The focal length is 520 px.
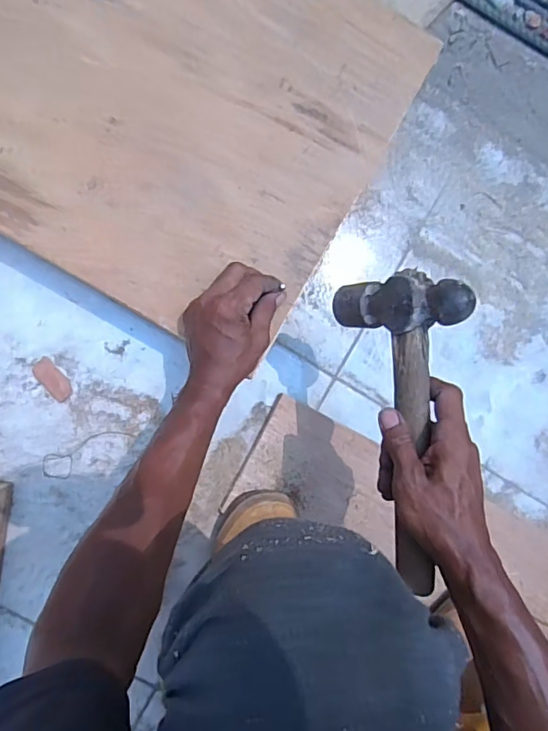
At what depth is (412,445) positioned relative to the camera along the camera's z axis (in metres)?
0.40

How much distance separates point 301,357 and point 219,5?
36.9 centimetres

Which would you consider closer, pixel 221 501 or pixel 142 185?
pixel 142 185

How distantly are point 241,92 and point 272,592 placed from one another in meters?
0.48

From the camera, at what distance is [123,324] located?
1.892 ft

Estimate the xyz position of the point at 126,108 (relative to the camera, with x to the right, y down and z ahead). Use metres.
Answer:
(-0.145, -0.251, 0.509)

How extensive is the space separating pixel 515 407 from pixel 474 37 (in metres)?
0.45

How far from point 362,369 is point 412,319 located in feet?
0.71

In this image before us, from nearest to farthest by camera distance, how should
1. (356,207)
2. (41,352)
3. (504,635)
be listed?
(504,635)
(41,352)
(356,207)

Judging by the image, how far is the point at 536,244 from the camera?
65.3cm

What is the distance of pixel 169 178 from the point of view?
516 millimetres

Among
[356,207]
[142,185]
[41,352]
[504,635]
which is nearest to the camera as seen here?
[504,635]

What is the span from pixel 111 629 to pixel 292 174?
435mm

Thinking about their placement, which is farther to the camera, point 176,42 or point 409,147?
point 409,147

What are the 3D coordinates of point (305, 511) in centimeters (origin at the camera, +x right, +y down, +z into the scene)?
(3.5, 16.4, 58.3)

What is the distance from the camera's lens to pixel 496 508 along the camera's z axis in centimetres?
62.7

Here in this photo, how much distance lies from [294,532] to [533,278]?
0.55 meters

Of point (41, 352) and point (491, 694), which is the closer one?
point (491, 694)

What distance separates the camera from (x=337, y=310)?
1.511ft

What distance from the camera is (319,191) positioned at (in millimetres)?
539

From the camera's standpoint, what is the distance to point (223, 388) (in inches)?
18.39

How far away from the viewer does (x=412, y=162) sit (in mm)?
632

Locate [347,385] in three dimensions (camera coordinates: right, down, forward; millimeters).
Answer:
(85, 23, 614)
